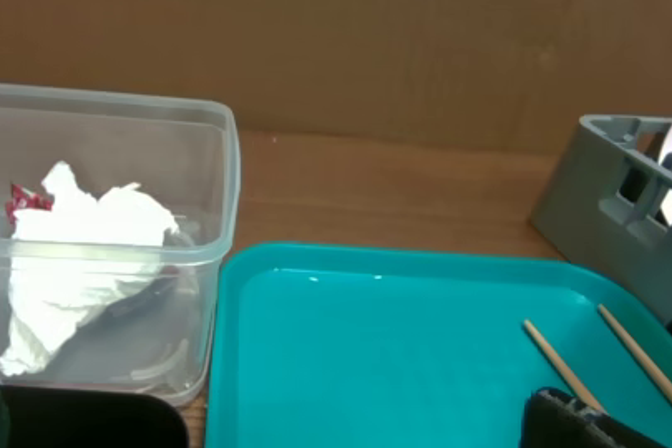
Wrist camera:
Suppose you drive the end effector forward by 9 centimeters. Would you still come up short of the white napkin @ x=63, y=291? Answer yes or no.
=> yes
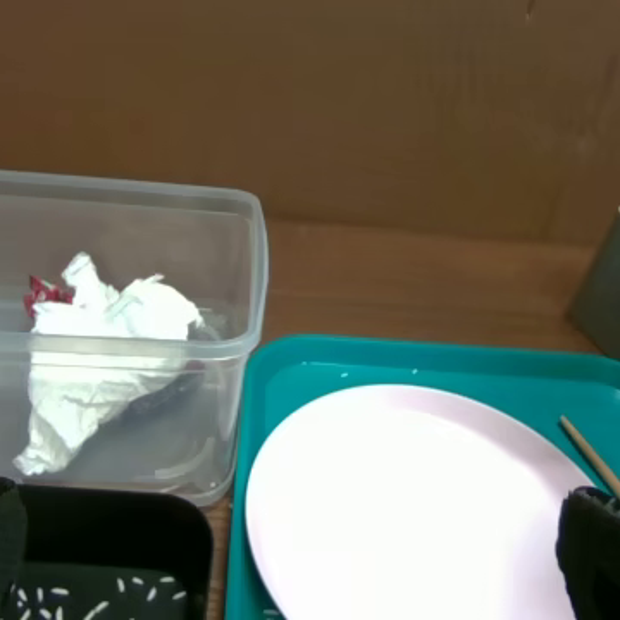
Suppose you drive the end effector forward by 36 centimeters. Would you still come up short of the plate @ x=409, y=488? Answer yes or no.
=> no
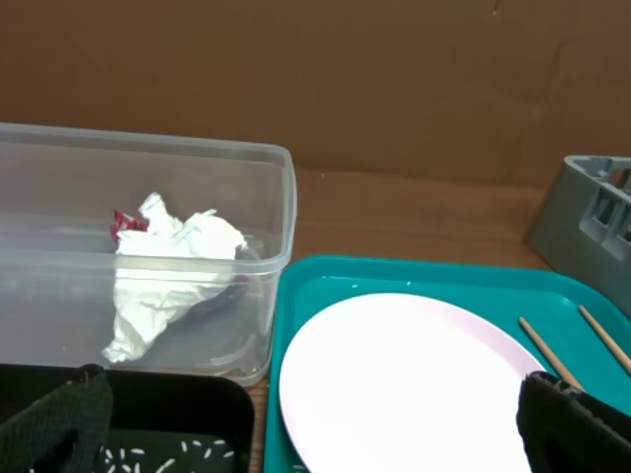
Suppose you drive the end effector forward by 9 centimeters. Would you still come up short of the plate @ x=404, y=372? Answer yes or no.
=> yes
